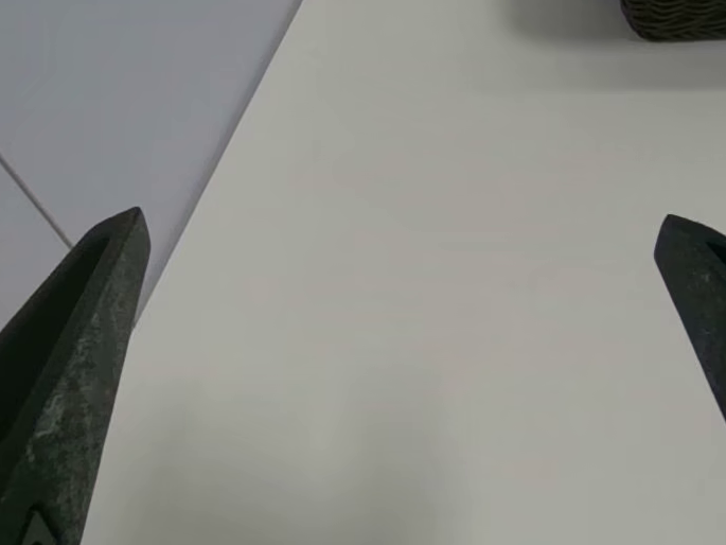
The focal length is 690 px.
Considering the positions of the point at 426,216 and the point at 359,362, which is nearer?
the point at 359,362

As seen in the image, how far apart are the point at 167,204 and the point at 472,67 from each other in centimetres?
22.0

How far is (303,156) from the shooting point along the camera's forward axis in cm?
43.8

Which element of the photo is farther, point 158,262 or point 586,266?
point 158,262

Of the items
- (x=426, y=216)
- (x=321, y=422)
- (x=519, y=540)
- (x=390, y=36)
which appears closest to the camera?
(x=519, y=540)

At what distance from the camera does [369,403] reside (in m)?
0.319

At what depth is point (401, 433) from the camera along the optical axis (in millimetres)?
307

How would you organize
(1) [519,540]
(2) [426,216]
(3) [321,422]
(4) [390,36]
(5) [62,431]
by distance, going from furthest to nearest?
(4) [390,36] > (2) [426,216] > (3) [321,422] > (1) [519,540] > (5) [62,431]

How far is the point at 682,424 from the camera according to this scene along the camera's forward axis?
28.2cm

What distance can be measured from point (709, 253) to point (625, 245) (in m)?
0.248

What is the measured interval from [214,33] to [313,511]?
31.5 centimetres

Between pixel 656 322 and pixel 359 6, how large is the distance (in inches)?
13.90

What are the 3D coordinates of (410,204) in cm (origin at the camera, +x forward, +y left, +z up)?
(39.1, -2.7, 3.9)

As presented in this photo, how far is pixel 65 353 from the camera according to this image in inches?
3.28

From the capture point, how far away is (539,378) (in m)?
0.309

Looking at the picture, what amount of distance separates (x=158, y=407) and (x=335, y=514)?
110mm

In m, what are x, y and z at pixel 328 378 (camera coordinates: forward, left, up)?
(0.333, 0.017, -0.051)

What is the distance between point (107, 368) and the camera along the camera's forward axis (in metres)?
0.098

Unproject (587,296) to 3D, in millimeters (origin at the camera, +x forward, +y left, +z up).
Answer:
(329, -107, -11)

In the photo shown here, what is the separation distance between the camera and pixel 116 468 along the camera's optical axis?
0.327 meters

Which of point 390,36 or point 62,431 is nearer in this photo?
point 62,431

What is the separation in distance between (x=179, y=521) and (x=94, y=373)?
0.237 meters

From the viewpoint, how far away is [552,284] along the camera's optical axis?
0.338 m
